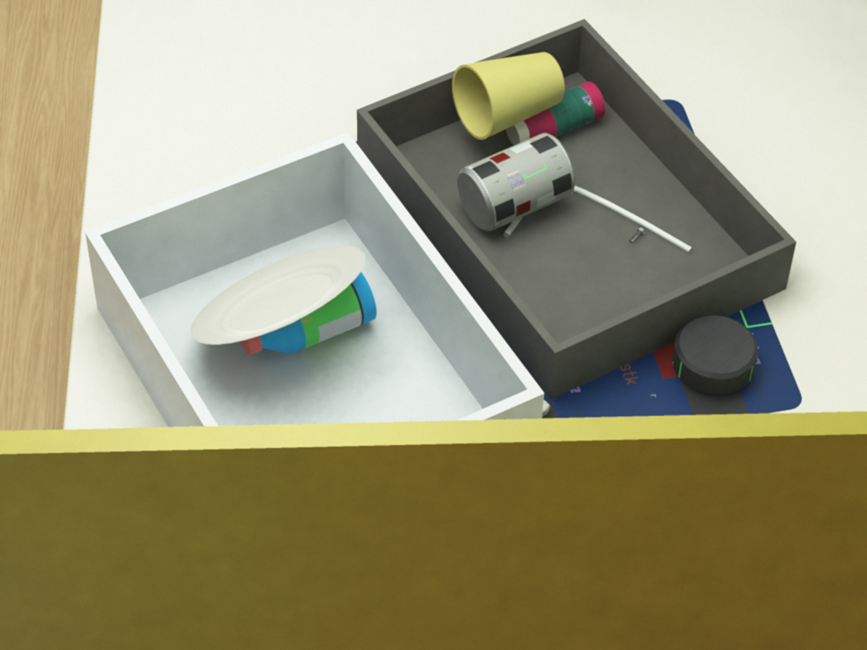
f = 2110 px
Q: please estimate depth for the can at 714,354
[m]
A: Approximately 2.1 metres.
Q: Any idea how far the bottle at 562,115 is from the plate at 277,295, in m?
A: Approximately 0.4 metres.
Q: How far does the camera sit from the bottle at 562,115, in m?
A: Approximately 2.4 metres.
Q: Camera distance of the plate at 277,295, in m?
A: Approximately 2.2 metres.
Q: The spot at pixel 542,214 — depth, in m?
A: Approximately 2.3 metres.
Q: Which one is closer up, the spot at pixel 469,331 or the spot at pixel 311,642?
A: The spot at pixel 311,642.
Q: Need depth of the spot at pixel 162,646 from the camera. [m]
A: Approximately 1.6 metres.
Q: Please determine how far apart the spot at pixel 162,646 and the can at 714,354 are. [m]
A: Approximately 0.7 metres.
